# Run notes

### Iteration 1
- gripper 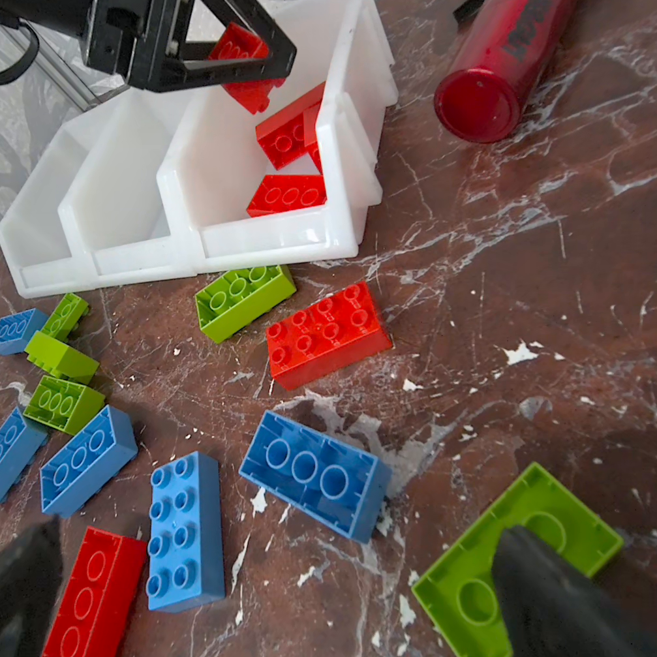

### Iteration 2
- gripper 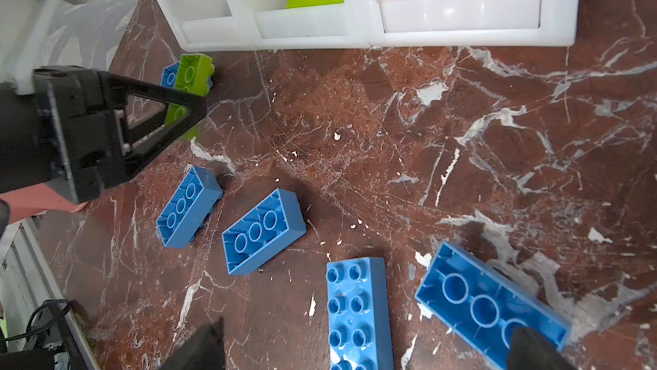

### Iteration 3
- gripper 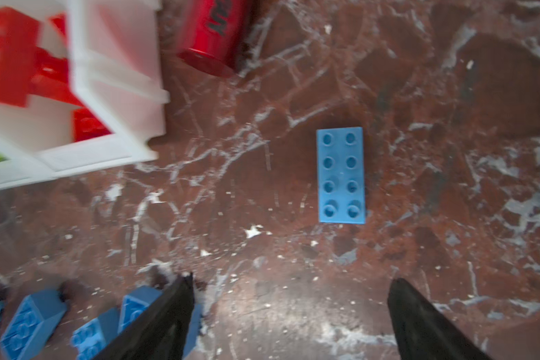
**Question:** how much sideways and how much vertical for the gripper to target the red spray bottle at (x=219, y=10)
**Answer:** 4.5 centimetres left and 10.0 centimetres up to line up with the red spray bottle at (x=219, y=10).

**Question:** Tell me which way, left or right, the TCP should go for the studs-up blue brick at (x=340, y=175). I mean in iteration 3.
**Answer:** Pretty sure it's right.

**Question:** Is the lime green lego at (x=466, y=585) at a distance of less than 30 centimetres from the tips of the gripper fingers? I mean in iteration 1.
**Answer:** Yes

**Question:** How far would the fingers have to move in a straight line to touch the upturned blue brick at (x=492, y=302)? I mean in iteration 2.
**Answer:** It measures 10.4 centimetres.

